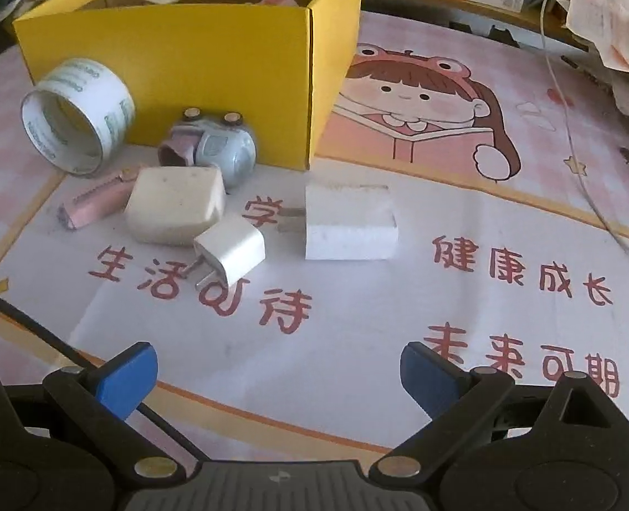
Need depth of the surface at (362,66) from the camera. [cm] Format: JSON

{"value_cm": 39.1}

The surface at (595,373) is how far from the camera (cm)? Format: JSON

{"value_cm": 19.8}

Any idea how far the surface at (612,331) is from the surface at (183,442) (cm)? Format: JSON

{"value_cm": 26.0}

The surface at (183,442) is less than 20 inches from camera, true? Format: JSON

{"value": true}

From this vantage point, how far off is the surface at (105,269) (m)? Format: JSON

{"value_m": 0.228}

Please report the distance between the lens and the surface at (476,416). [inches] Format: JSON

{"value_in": 2.7}

